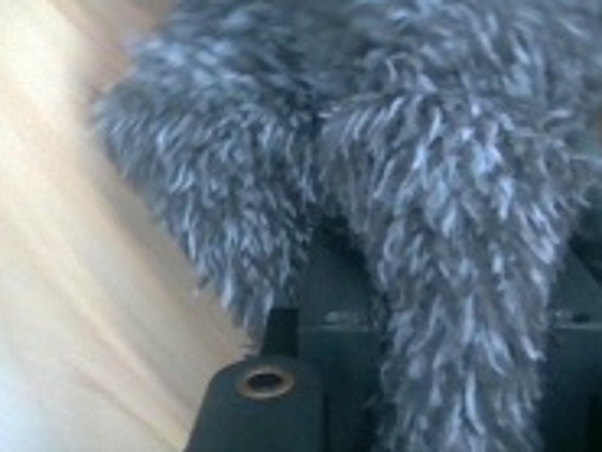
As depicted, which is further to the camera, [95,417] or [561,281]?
[95,417]

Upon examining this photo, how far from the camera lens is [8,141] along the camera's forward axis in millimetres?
212

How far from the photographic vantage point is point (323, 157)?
0.095 metres

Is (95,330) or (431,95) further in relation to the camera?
(95,330)

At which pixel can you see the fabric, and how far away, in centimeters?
(411,82), 8.7 centimeters

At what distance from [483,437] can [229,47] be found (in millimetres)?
74

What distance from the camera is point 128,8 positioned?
225 millimetres

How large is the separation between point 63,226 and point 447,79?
14.1 cm

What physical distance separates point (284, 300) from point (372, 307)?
21mm

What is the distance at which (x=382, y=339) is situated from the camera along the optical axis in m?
0.080

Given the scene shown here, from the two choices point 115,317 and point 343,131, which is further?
point 115,317

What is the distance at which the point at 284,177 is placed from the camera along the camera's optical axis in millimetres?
107

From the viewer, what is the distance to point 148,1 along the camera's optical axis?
22.6 cm

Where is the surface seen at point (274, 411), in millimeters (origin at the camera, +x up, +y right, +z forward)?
(-18, -2, 69)

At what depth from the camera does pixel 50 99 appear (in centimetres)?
21.6

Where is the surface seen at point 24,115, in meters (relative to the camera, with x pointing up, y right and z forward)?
(0.032, -0.080, 0.215)

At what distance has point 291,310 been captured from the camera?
93 millimetres
